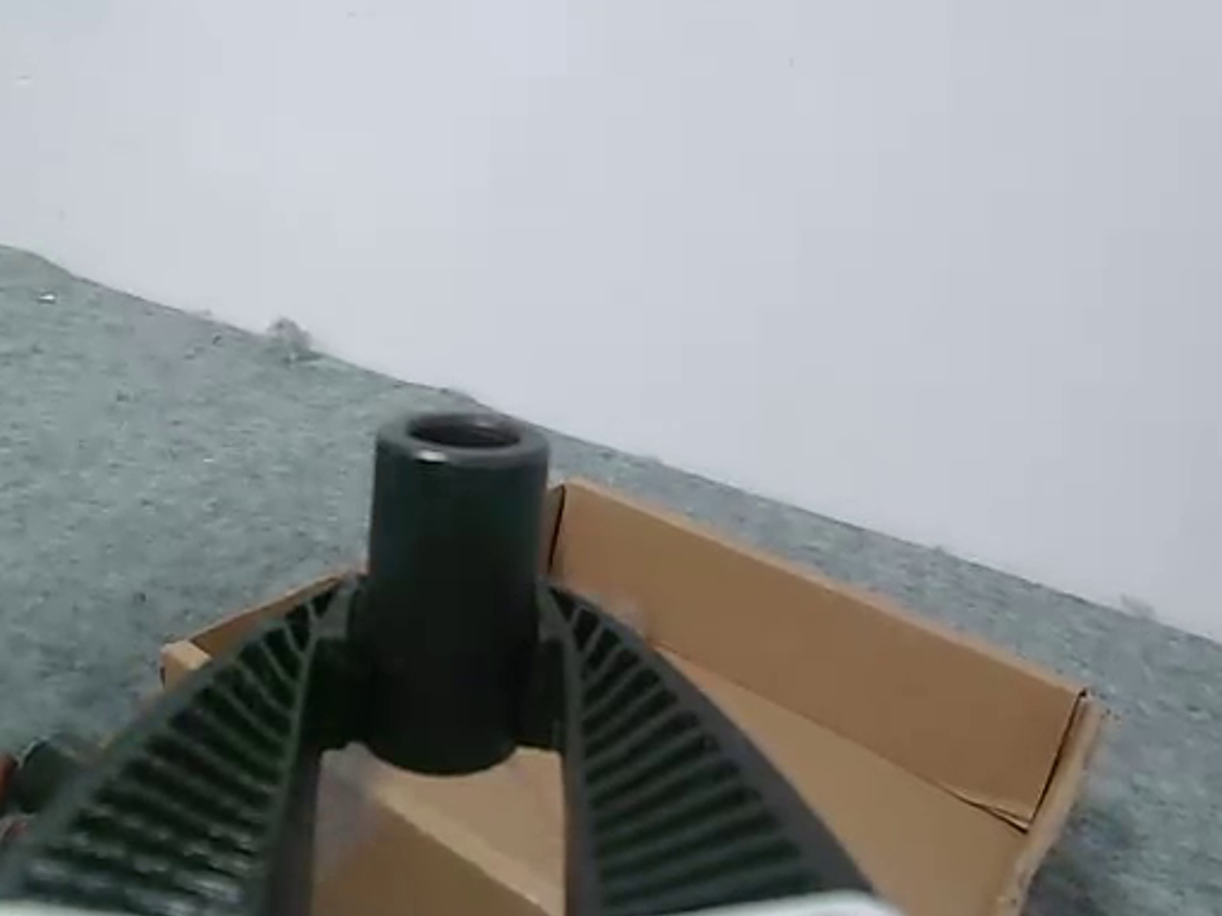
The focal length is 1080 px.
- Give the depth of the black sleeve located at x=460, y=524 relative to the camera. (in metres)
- 0.104m
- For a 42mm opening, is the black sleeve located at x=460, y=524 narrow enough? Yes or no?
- yes
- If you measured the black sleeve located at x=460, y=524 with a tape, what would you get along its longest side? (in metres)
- 0.037m
